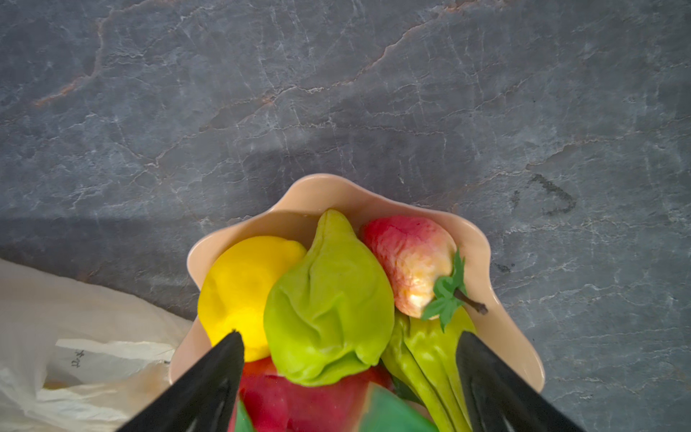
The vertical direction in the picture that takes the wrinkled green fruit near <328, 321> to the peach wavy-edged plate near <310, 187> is up.
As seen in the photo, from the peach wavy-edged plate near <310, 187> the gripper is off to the right.
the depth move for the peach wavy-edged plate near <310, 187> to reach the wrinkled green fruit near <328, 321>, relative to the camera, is closer
